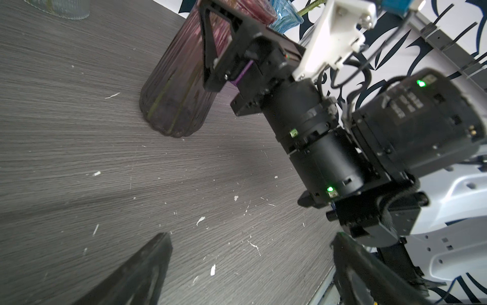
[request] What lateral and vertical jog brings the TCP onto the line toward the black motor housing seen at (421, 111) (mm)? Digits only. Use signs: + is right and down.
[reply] (112, -57)
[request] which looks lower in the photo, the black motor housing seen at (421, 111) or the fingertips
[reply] the fingertips
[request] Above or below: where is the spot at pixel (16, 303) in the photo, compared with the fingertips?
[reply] below
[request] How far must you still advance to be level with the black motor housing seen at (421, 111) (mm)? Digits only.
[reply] 45
